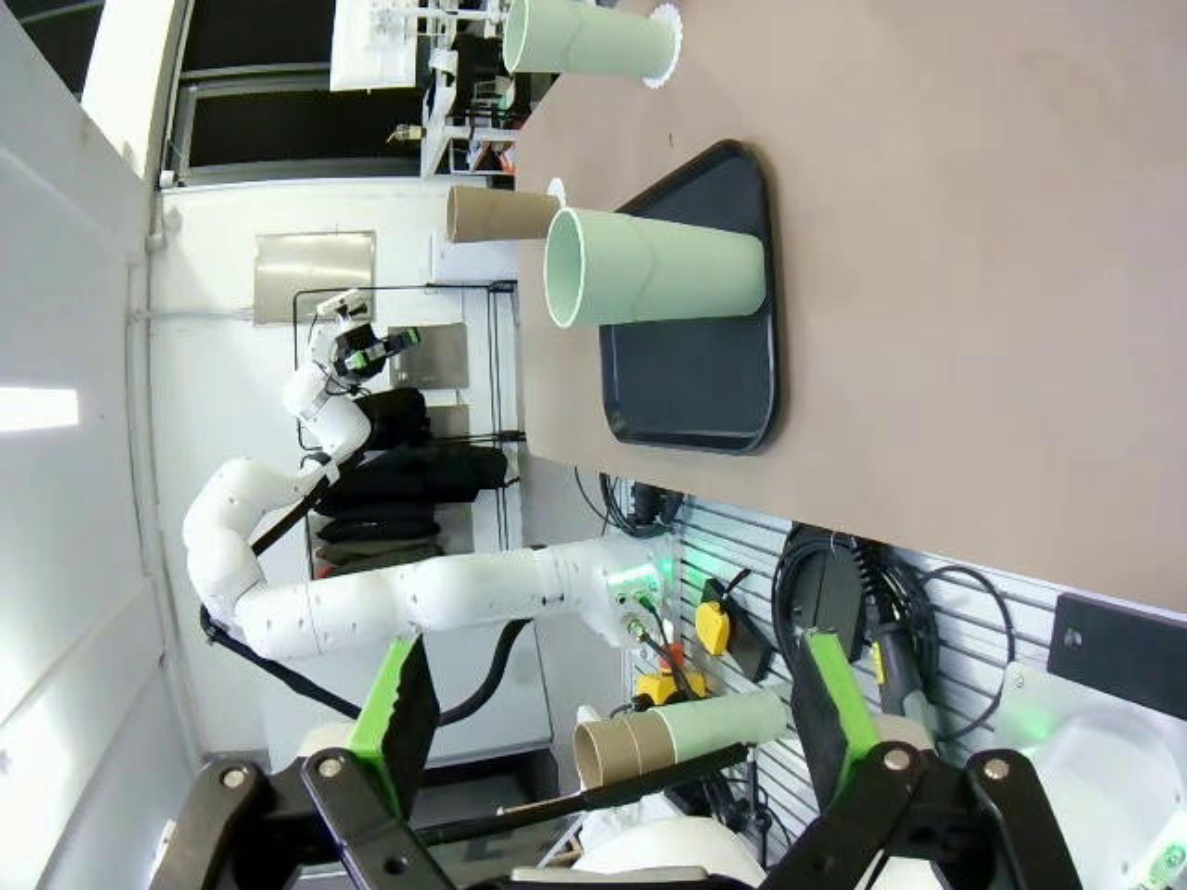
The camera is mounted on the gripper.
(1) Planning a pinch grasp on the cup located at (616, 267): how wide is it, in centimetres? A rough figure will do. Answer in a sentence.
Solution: The breadth of the cup located at (616, 267) is about 7 cm.
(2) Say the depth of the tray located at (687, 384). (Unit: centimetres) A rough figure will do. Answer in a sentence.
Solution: The tray located at (687, 384) has a depth from the camera of 64 cm.
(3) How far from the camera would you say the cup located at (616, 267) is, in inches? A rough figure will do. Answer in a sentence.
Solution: Looking through the camera, the cup located at (616, 267) is about 17 in away.
